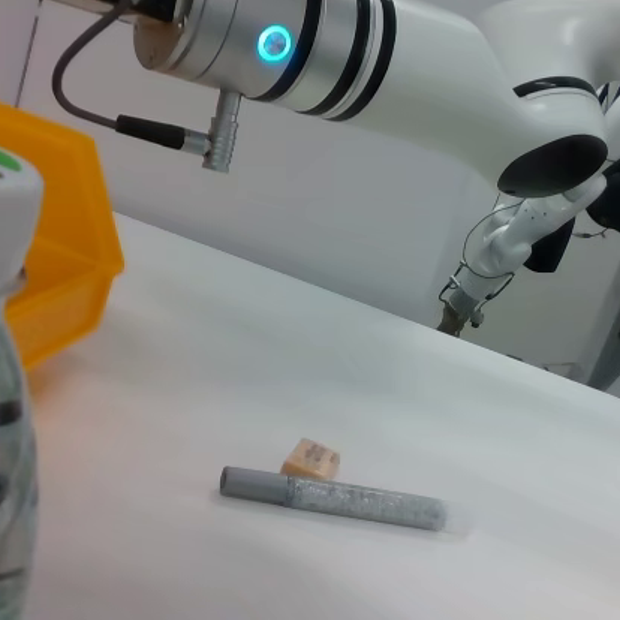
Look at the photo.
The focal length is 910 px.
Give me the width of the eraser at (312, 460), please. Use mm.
Maybe 27 mm.
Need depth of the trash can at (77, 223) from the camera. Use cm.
The depth is 47.9 cm.
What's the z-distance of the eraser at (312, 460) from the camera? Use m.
Maybe 0.445 m.
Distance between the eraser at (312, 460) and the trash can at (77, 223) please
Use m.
My estimate is 0.174 m.
